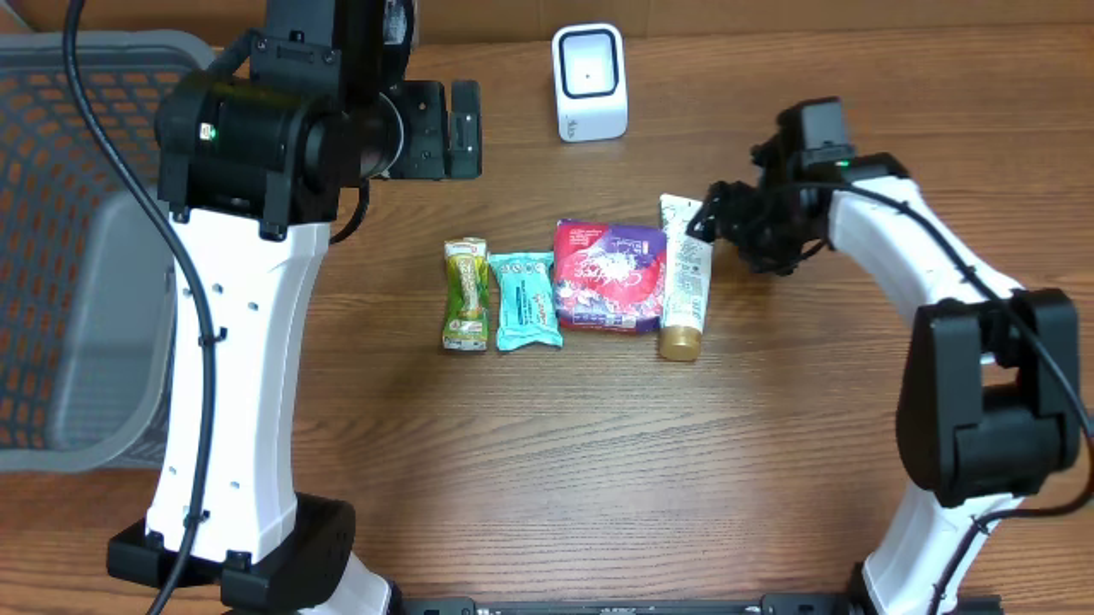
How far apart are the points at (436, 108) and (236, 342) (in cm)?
22.5
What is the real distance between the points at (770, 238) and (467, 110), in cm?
38.1
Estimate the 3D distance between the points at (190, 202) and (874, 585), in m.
0.606
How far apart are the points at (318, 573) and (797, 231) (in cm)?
53.4
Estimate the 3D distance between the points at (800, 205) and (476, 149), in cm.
29.8
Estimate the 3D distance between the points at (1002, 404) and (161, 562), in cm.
51.5
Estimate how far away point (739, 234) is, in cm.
81.6
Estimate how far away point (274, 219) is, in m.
0.363
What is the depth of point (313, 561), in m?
0.447
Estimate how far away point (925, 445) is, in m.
0.503
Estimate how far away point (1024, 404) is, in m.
0.492
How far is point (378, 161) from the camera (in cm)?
48.6
